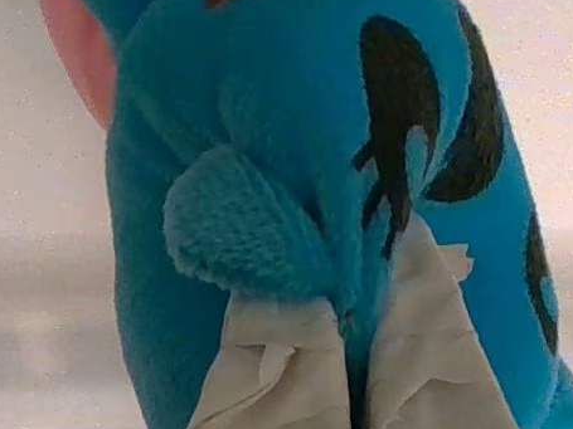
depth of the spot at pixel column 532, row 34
30.9 cm.
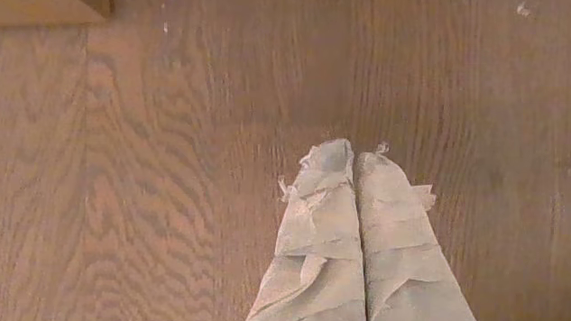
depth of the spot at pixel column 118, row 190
57.9 cm.
